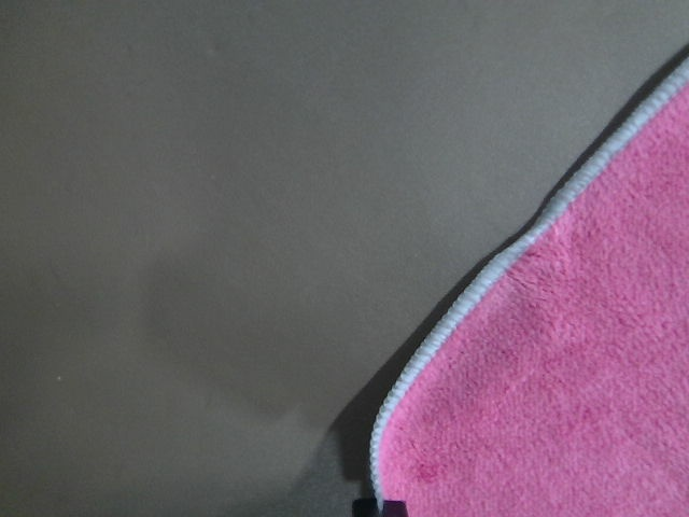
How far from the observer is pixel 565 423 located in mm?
180

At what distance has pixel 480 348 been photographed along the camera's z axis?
0.582ft

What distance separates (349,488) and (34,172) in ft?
0.512

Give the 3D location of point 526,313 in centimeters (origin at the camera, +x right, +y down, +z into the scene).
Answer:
(6.4, 1.9, 17.7)

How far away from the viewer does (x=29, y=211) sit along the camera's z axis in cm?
17.4

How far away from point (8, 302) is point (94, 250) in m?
0.035

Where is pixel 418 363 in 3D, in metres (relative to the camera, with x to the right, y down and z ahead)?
(0.026, 0.036, 0.176)

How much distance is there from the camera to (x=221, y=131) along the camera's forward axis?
0.175 m

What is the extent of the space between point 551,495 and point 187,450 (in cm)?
13.2

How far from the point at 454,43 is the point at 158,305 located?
139 mm

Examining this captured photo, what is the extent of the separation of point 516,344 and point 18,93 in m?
0.195

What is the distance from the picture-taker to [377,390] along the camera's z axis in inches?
7.00

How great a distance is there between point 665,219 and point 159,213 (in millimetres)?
179

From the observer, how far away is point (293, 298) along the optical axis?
176 mm

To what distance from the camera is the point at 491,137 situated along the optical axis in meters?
0.177

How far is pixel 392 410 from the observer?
17.6 cm

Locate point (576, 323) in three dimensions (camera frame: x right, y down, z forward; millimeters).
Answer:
(82, 22, 178)

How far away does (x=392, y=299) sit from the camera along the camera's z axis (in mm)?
177
